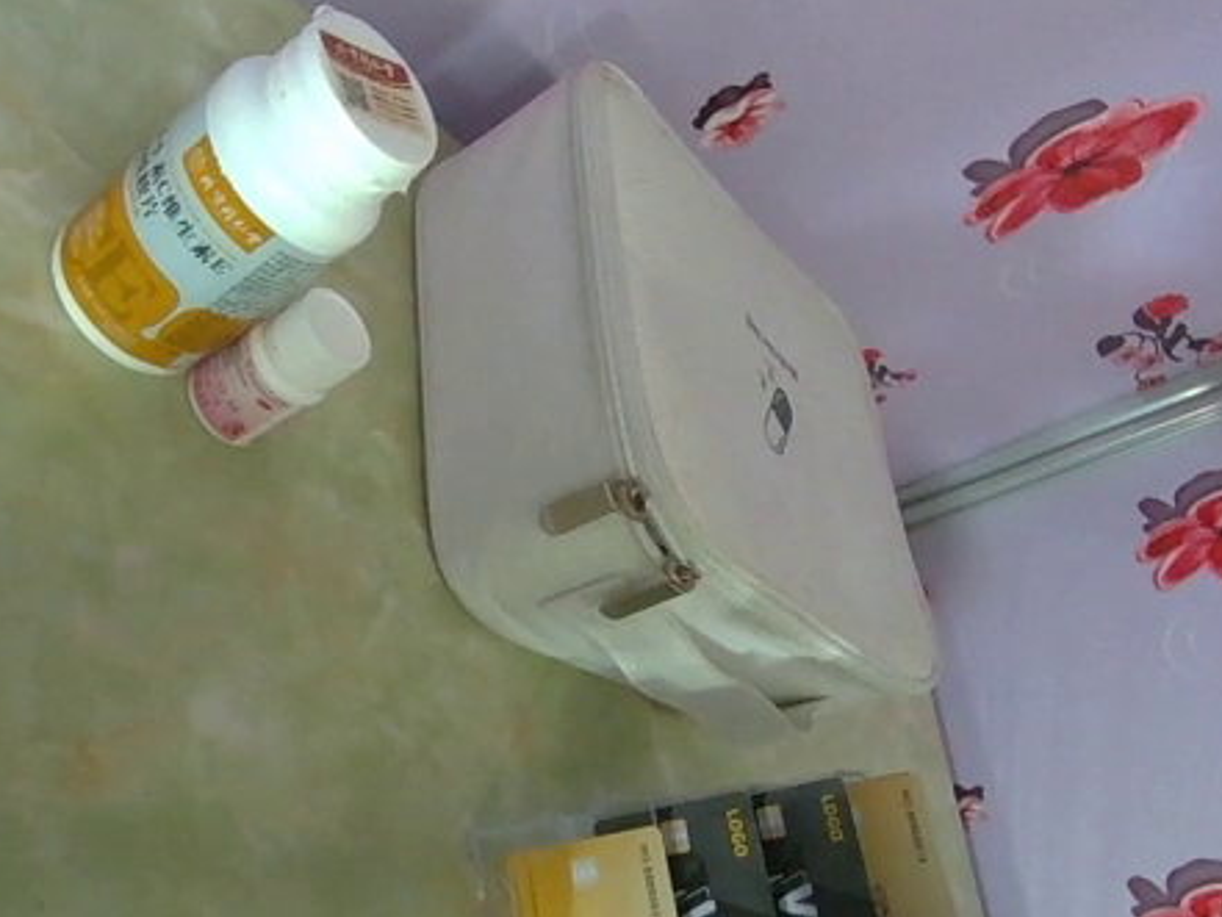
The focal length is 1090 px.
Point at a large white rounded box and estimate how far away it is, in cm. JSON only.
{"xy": [663, 508], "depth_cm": 34.1}
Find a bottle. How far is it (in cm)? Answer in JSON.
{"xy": [270, 175], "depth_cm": 25.3}
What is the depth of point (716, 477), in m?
0.375
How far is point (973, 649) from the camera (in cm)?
86.1
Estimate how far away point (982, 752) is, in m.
0.835
